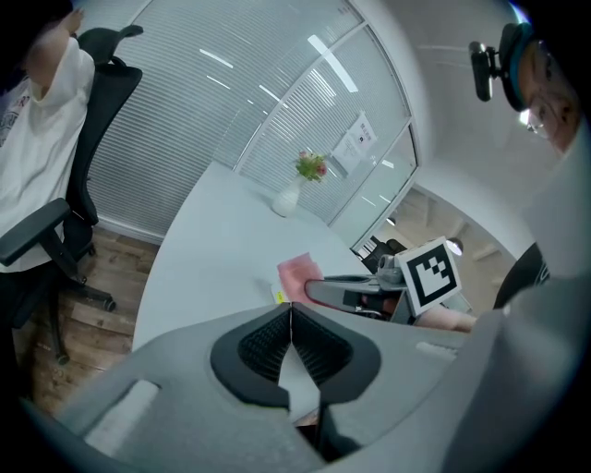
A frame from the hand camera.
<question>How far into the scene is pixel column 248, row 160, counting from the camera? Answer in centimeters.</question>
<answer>I'd say 81.3 cm.</answer>
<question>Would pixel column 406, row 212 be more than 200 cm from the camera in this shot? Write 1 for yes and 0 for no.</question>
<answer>1</answer>
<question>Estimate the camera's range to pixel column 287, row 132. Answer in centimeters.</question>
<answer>Pixel column 287, row 132 sits about 80.7 cm away.</answer>
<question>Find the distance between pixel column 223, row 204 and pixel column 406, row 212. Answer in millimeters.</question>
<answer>That's roughly 5740 mm.</answer>
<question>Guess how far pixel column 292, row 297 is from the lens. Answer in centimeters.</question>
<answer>It's roughly 20.1 cm from the lens.</answer>
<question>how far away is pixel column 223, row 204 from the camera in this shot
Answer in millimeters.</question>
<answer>373 mm or so.</answer>
